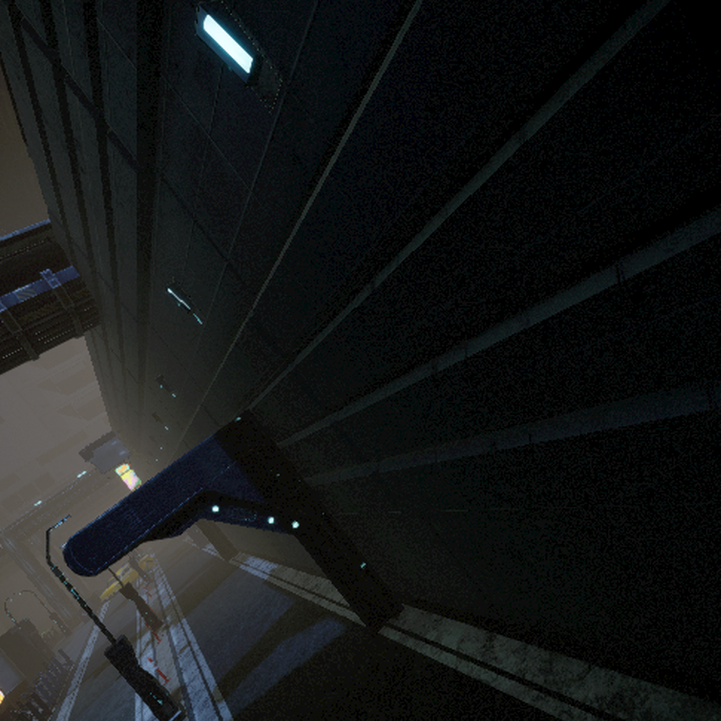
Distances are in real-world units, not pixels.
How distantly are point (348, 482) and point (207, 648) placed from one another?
1134 centimetres

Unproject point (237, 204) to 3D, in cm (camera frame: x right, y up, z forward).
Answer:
(-144, 184, 570)

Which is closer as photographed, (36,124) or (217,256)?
(217,256)

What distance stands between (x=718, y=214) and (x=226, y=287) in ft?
20.9

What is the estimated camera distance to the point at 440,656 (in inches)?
290

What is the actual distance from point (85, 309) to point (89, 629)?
35.5m

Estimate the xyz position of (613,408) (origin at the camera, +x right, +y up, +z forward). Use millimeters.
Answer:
(1810, -341, 3308)

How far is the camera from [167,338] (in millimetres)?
11580

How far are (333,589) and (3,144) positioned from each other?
26.4m

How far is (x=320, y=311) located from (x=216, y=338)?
14.2 ft

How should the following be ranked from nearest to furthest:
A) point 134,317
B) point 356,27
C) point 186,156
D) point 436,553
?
1. point 356,27
2. point 186,156
3. point 436,553
4. point 134,317

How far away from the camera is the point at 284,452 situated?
9.23 meters

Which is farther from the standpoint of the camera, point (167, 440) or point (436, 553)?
point (167, 440)

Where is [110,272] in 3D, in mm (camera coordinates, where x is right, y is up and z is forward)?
(-5575, 1968, 10986)

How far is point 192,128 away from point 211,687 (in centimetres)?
1307

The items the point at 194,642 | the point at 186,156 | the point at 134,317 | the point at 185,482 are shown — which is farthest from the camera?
the point at 194,642

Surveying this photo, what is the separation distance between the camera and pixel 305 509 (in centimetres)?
910

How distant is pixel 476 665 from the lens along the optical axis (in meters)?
6.67

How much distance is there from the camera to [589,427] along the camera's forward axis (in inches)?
135

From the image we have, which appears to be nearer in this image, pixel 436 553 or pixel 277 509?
pixel 436 553

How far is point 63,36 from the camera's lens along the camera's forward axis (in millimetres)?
6010

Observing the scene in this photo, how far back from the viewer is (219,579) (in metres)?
22.8

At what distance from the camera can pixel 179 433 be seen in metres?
18.4
